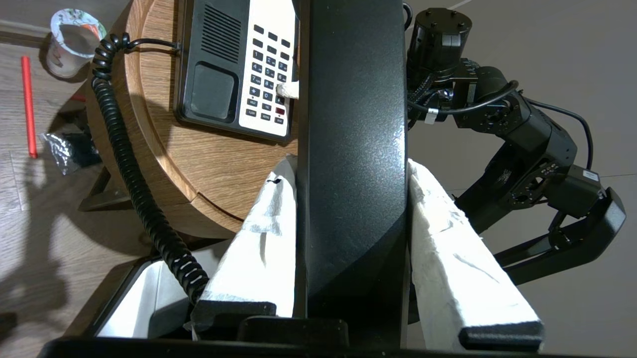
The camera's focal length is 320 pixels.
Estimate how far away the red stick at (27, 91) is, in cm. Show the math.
Real size ~ 23.7 cm
Opposite edges: (25, 55), (33, 158)
Size in pixels = sqrt((33 - 25)**2 + (158 - 55)**2) = 103 px
Depth = focal length * real size / size in pixels = 320 * 23.7 / 103 = 73.6 cm
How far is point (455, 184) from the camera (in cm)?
93.2
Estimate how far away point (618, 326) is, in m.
0.674
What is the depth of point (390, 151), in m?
0.095
